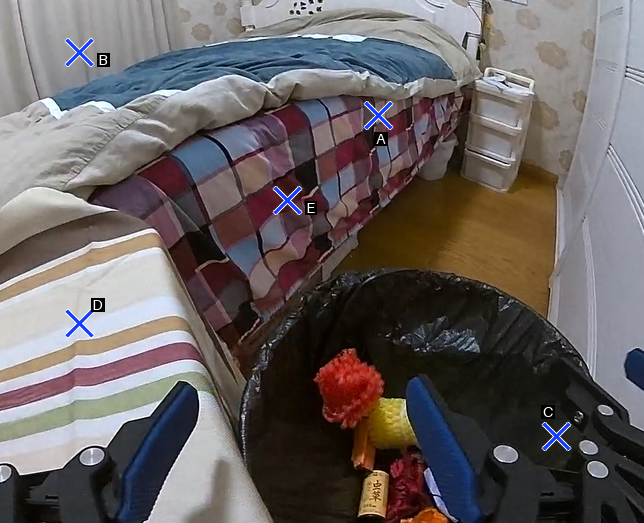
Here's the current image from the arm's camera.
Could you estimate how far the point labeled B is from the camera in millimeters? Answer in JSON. {"result_mm": 1354}
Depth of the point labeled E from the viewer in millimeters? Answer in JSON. {"result_mm": 606}
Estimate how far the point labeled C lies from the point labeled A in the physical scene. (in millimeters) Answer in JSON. {"result_mm": 793}
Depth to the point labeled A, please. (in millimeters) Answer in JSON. {"result_mm": 822}
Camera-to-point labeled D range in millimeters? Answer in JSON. {"result_mm": 172}
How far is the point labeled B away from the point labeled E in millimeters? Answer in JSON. {"result_mm": 1836}
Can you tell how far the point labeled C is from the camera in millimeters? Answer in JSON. {"result_mm": 208}
